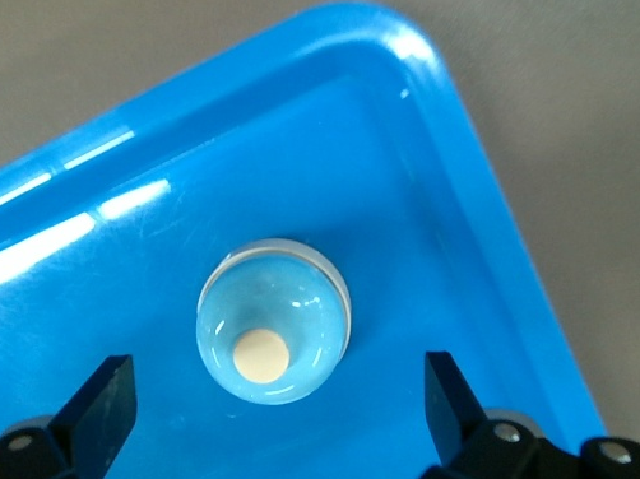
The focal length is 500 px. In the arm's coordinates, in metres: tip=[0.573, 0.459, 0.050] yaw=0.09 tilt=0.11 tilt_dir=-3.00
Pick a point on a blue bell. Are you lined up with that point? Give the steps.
Blue bell: at (273, 335)
Where the gripper would land: (283, 349)
Error right in the image ≈ -0.004 m
Error up in the image ≈ 0.004 m
Image right, in the arm's axes = (cos(yaw), sin(yaw)) = (cos(0.09), sin(0.09)) = (0.996, 0.090)
Image up, in the arm's axes = (-sin(yaw), cos(yaw)) = (-0.090, 0.996)
Move = error right × image right + error up × image up = -0.004 × (0.996, 0.090) + 0.004 × (-0.090, 0.996) = (-0.004, 0.004) m
New position = tip + move = (0.573, 0.459) + (-0.004, 0.004) = (0.569, 0.463) m
Distance to move = √((-0.004)² + 0.004²) = 0.006 m
Lined up (within 0.02 m)? 0.006 < 0.02, so yes
